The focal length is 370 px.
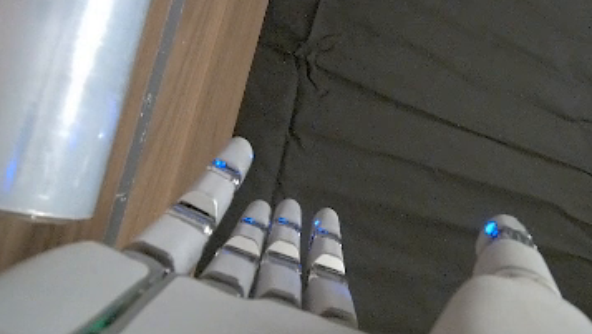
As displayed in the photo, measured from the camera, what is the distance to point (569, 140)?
0.692 m

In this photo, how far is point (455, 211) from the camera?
25.73 inches

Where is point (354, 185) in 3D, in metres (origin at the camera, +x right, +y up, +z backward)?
(0.105, -0.031, -0.638)

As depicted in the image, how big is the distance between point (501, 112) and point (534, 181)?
0.145m

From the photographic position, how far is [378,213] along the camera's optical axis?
2.089ft

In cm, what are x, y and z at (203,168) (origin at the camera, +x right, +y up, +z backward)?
(-10.0, -0.4, -42.8)

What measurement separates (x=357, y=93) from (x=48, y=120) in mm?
576

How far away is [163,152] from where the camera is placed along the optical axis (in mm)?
315

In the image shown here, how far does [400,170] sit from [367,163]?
0.064 m

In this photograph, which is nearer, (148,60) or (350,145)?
(148,60)

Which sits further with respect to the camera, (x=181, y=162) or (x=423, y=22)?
(x=423, y=22)

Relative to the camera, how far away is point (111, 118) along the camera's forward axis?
14.4cm

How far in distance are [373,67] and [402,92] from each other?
0.066 metres

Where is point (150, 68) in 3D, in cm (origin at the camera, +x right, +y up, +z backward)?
(-9.2, 5.7, -26.3)

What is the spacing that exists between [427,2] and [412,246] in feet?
1.397

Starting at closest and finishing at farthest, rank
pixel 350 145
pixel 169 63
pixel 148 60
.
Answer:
pixel 148 60 → pixel 169 63 → pixel 350 145

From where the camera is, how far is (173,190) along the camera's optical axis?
0.355m

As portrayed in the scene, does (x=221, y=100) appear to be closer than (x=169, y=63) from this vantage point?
No

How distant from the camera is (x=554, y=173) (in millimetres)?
682

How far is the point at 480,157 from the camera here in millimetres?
673

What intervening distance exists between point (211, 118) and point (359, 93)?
325 mm

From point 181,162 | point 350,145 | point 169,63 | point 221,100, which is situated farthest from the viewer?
point 350,145

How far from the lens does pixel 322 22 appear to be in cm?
66.6
